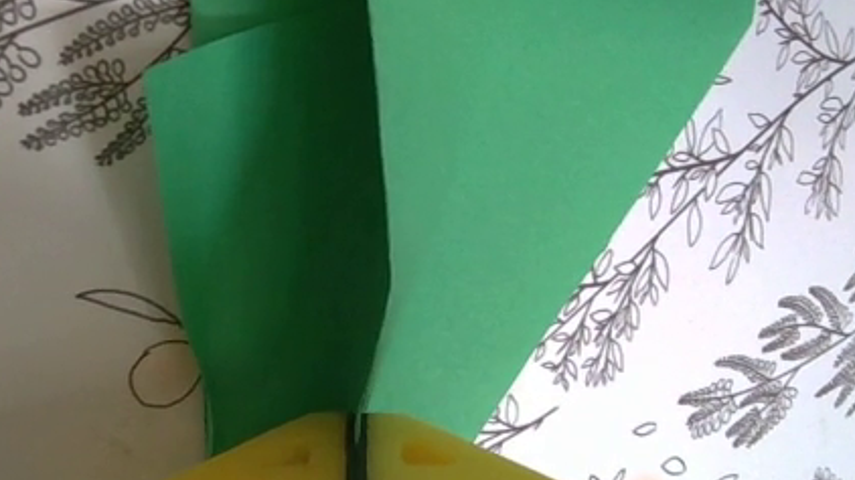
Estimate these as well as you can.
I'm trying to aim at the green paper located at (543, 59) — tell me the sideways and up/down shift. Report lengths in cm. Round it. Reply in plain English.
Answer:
In the plane at right angles to the fingers, the tool must move to align with the green paper located at (543, 59) by 2 cm to the right and 4 cm up.
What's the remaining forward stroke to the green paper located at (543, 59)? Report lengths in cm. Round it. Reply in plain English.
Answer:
In the gripper's forward direction, the gap from the tips to the green paper located at (543, 59) measures 3 cm.
